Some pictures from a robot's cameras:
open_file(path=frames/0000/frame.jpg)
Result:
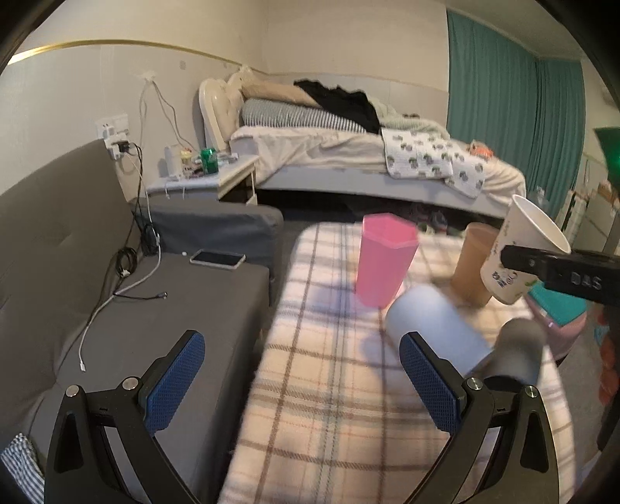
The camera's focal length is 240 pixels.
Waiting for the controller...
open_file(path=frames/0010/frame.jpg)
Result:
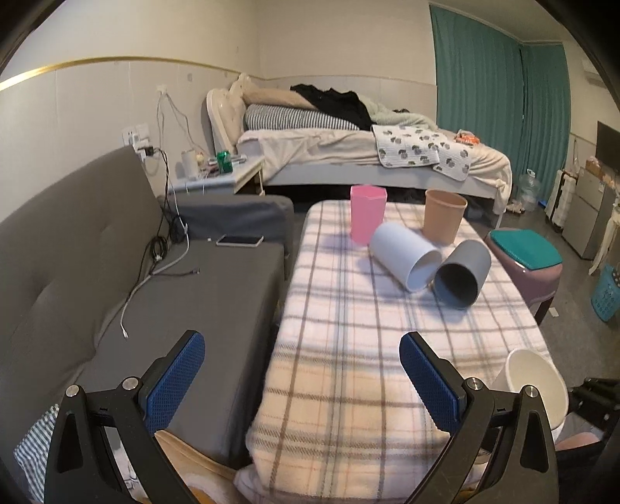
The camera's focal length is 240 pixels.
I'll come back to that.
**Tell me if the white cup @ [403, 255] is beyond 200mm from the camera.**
yes

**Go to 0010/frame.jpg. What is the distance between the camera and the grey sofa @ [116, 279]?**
The camera is separated from the grey sofa @ [116, 279] by 580mm.

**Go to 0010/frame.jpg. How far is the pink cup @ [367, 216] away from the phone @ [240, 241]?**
In the real scene, the pink cup @ [367, 216] and the phone @ [240, 241] are separated by 556mm, point to point.

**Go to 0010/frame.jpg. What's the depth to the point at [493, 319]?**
Relative to the camera, the point at [493, 319] sits at a depth of 254mm.

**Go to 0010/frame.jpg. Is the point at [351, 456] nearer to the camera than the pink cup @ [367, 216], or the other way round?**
Between the point at [351, 456] and the pink cup @ [367, 216], the nearer to the camera turns out to be the point at [351, 456].

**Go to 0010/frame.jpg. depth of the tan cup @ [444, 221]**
The picture puts the tan cup @ [444, 221] at a depth of 383mm.

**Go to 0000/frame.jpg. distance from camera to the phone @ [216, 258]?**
Relative to the camera, the phone @ [216, 258] sits at a depth of 682mm.

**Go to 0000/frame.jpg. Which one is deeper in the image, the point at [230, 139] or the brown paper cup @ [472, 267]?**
Of the brown paper cup @ [472, 267] and the point at [230, 139], the one with the larger depth is the point at [230, 139].

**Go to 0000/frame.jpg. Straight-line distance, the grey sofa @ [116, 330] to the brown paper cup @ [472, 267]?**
The Euclidean distance from the grey sofa @ [116, 330] to the brown paper cup @ [472, 267] measures 735mm.

